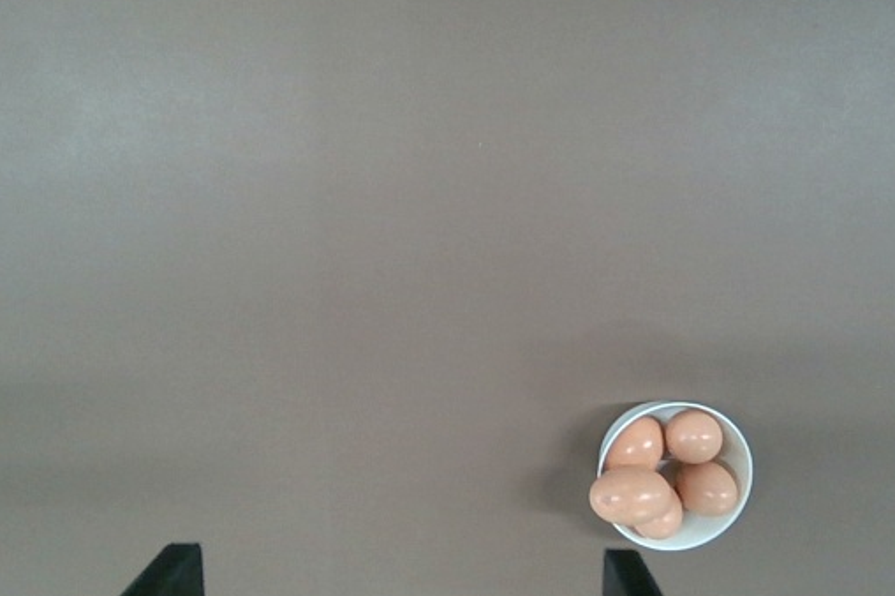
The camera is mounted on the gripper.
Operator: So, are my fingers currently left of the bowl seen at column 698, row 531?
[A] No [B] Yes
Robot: [B] Yes
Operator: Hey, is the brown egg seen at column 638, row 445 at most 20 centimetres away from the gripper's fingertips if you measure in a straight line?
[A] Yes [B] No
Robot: [B] No
